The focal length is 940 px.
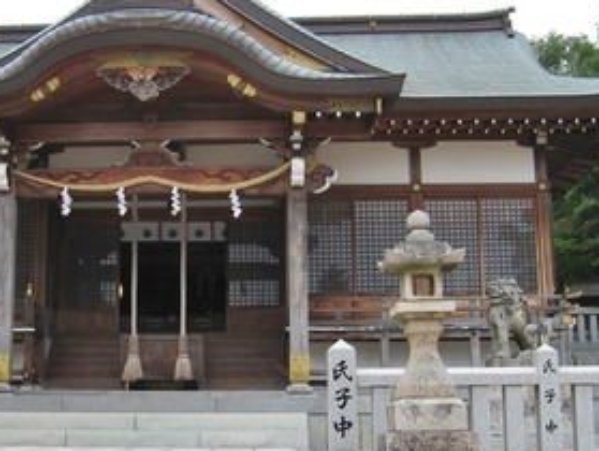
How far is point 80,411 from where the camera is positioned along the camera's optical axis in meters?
10.6

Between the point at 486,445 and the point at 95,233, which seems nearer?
the point at 486,445

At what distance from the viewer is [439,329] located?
743cm

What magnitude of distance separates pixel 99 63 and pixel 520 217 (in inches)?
258

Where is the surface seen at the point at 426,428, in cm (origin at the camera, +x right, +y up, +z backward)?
(92, -150, -701)

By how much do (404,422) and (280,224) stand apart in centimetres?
730

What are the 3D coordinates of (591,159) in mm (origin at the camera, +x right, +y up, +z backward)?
(4555, 1021, -15493)

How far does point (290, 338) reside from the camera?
38.7 feet

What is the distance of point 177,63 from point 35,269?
381cm

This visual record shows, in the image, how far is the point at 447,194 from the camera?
14071 mm

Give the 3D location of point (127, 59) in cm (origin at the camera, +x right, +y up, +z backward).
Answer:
(-212, 206, -1149)

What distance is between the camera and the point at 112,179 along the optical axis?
1202 cm

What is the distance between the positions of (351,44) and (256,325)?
6.97 m

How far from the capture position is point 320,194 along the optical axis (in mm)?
13884

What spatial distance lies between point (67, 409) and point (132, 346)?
1.90m

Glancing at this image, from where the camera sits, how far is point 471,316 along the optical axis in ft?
44.2

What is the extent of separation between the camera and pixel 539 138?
1411 centimetres

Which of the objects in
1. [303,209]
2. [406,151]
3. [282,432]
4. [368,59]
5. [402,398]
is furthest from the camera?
[368,59]

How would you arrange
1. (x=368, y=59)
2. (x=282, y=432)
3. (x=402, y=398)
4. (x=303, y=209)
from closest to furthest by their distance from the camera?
1. (x=402, y=398)
2. (x=282, y=432)
3. (x=303, y=209)
4. (x=368, y=59)

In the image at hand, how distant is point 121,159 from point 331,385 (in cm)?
685

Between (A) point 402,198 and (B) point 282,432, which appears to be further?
(A) point 402,198

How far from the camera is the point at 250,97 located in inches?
461

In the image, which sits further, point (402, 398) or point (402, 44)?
point (402, 44)
